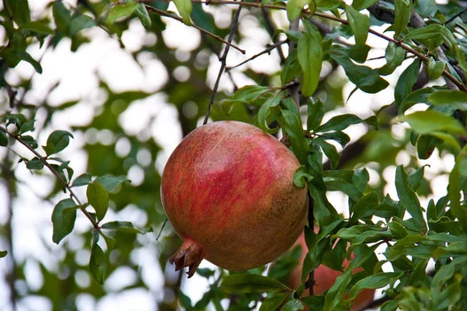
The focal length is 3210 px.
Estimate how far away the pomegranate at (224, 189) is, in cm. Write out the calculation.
Edges: (233, 121), (234, 271)
Physical size: about 8.7 cm
Apparent size = sqrt((234 - 233)^2 + (271 - 121)^2) = 150 px
Depth = focal length * physical size / apparent size = 3210 * 8.7 / 150 = 186.2 cm
